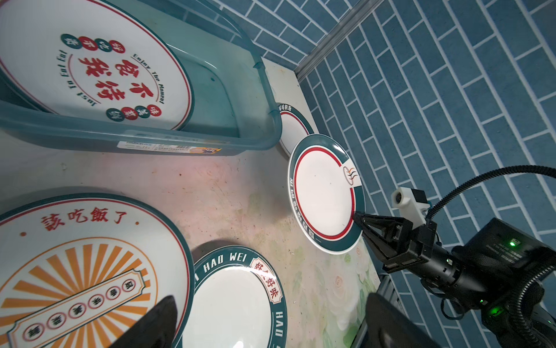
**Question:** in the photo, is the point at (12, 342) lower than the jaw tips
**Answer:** yes

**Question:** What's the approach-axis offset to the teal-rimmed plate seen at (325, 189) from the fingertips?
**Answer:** 22 cm

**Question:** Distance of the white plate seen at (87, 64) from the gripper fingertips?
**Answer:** 33 cm

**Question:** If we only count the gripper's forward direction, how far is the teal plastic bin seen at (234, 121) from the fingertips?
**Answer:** 35 cm

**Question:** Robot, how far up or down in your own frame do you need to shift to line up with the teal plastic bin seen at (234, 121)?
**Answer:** 2 cm up

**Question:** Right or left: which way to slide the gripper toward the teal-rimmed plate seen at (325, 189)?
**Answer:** right

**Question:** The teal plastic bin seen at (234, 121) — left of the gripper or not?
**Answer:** yes

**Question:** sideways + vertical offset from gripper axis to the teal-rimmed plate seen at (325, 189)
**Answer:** 9 cm right and 6 cm down

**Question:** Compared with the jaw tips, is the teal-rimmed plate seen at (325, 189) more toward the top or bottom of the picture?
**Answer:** top

